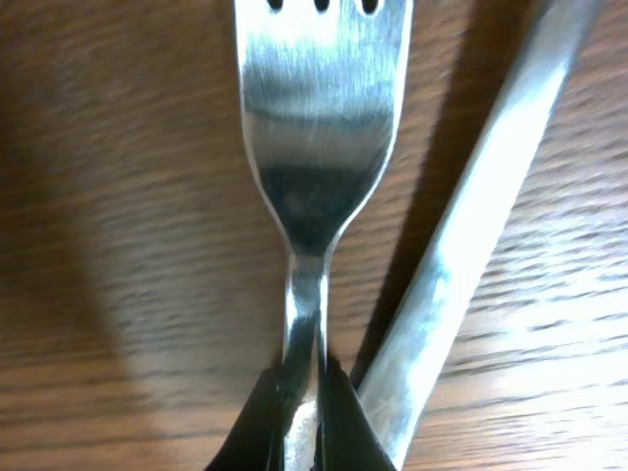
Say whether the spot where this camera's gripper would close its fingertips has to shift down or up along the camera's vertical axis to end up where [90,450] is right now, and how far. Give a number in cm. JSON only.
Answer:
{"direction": "down", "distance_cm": 2.3}

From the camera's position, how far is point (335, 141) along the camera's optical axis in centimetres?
6.6

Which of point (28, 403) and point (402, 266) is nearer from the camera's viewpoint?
point (402, 266)

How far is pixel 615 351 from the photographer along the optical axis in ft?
0.286

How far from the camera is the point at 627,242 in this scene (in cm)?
7.7

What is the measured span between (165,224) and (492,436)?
8.7 centimetres

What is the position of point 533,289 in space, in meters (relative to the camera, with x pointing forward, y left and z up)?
(0.082, -0.042, -0.010)

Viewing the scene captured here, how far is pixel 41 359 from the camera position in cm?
9.7

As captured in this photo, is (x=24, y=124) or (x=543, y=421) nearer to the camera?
(x=24, y=124)

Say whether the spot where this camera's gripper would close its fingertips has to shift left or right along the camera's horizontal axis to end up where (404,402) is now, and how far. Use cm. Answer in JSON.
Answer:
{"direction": "right", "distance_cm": 2.2}

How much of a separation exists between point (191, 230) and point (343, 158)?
33 millimetres

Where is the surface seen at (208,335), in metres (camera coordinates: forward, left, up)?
(0.091, 0.023, -0.022)

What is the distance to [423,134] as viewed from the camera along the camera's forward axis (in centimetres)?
7.0

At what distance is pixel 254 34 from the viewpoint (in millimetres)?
62

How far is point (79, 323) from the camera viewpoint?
0.301 ft

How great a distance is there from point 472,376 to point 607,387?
28 mm

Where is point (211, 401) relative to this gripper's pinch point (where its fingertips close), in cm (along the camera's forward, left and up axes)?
(0.4, 2.1, -0.4)

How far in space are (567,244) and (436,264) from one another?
0.024 meters

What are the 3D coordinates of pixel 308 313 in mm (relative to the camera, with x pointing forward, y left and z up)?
(83, 1, -15)

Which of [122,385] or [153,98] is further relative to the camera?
[122,385]

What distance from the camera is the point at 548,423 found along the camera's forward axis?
0.097m

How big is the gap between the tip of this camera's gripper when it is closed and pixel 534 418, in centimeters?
5.3

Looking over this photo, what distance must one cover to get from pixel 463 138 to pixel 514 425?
6.8 centimetres

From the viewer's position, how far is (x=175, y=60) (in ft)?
0.220

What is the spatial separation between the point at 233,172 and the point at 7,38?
4.2 centimetres
